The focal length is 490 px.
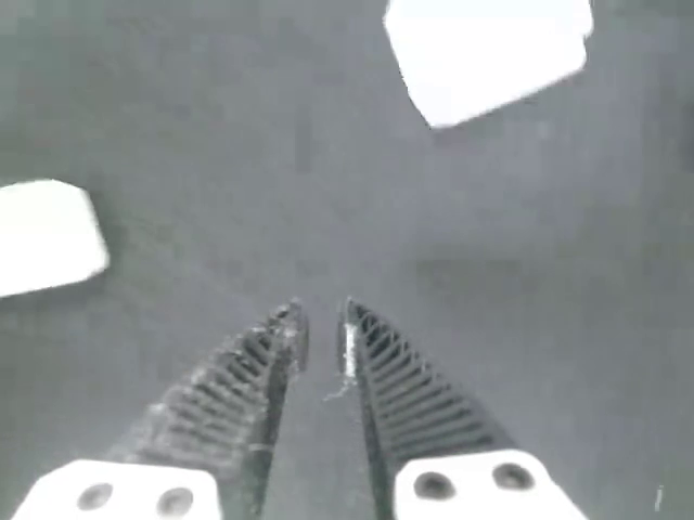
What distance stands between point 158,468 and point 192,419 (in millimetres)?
12

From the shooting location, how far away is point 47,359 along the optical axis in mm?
182

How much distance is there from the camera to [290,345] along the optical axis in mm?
116

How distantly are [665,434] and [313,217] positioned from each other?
166 mm

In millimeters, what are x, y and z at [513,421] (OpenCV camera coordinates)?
(68, 66, 194)

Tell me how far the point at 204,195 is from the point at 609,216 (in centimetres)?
14.4

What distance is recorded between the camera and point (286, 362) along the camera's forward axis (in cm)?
11.5

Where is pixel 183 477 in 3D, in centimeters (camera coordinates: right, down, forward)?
(-2.4, 3.4, 7.6)

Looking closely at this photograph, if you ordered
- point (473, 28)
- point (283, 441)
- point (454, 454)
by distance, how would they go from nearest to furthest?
1. point (454, 454)
2. point (473, 28)
3. point (283, 441)

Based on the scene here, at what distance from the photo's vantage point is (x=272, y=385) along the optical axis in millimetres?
103

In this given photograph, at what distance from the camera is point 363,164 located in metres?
0.171

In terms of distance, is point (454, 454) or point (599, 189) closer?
point (454, 454)

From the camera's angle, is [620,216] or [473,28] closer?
[473,28]

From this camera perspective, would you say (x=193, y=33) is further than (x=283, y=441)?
No

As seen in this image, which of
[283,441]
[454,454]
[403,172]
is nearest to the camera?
[454,454]

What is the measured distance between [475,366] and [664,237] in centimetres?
8.3

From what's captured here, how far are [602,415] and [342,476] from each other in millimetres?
105

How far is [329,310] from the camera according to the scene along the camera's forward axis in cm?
18.2

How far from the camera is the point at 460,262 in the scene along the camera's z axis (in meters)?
0.179

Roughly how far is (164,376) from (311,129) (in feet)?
0.348

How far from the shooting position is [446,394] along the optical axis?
9.6 cm

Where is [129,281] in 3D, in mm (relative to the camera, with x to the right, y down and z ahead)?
(-76, 10, 177)

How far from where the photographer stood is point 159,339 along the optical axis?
18.2cm
